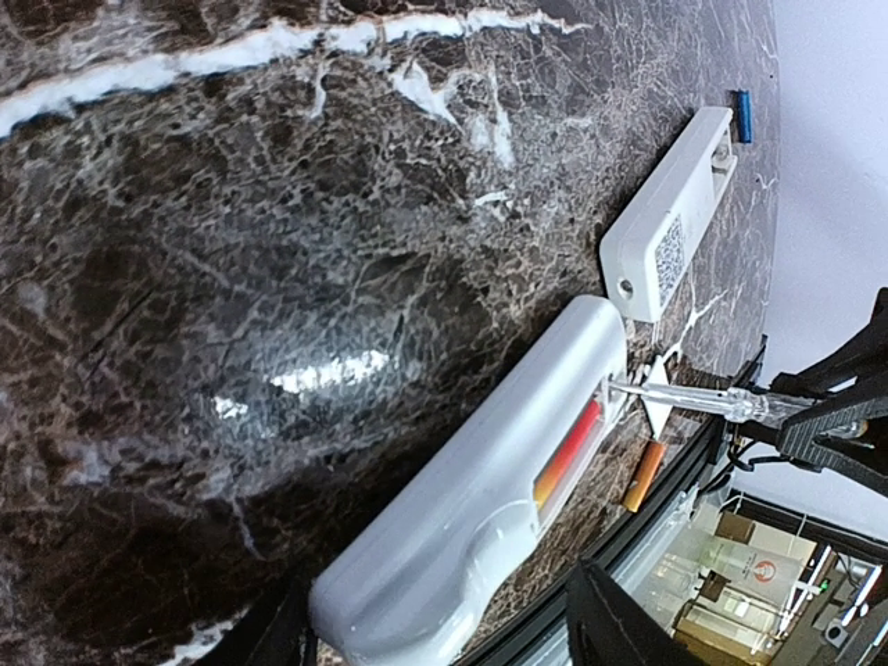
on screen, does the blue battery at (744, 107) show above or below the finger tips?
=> Above
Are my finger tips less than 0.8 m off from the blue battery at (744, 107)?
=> Yes
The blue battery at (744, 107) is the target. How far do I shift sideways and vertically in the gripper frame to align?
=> 0.236 m to the right and 0.132 m up
